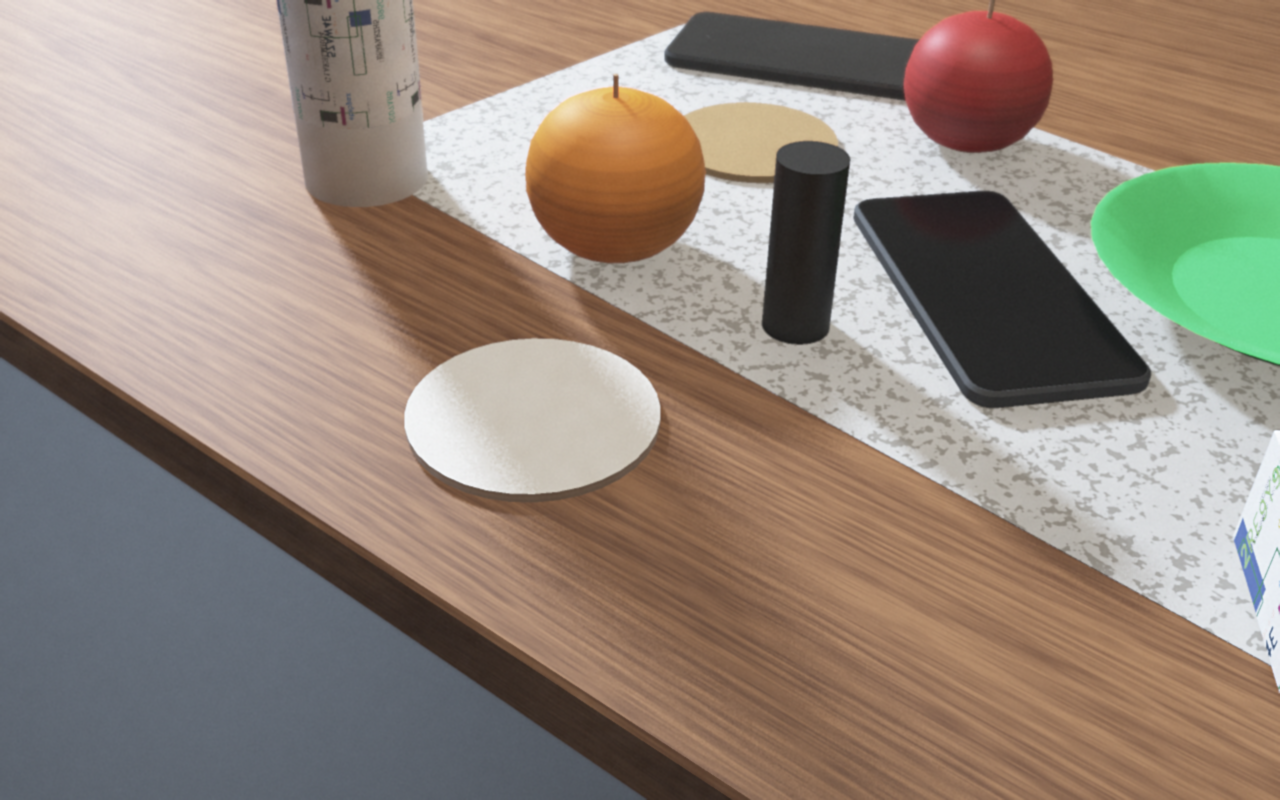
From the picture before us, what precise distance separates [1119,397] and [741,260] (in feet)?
0.565

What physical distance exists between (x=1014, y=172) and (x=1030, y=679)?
1.114ft

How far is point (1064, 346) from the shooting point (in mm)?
519

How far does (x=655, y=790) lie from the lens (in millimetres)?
382

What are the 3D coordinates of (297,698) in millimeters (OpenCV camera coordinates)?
(-320, 279, 1219)

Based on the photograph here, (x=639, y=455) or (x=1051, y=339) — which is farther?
(x=1051, y=339)

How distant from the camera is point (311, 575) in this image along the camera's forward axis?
1348mm

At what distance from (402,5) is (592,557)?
0.285 m

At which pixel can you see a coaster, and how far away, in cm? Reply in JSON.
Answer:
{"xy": [751, 137], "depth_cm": 67.5}

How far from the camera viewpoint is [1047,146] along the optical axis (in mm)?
682

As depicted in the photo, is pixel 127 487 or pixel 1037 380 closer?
pixel 1037 380

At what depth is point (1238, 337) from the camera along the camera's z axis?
53.3cm

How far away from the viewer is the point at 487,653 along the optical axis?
408 mm

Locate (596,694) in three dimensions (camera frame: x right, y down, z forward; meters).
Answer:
(-0.013, 0.087, 0.384)

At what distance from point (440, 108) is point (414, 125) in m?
0.100

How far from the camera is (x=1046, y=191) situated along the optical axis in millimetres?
641

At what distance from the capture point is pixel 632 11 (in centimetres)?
82.9

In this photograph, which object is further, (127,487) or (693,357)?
(127,487)
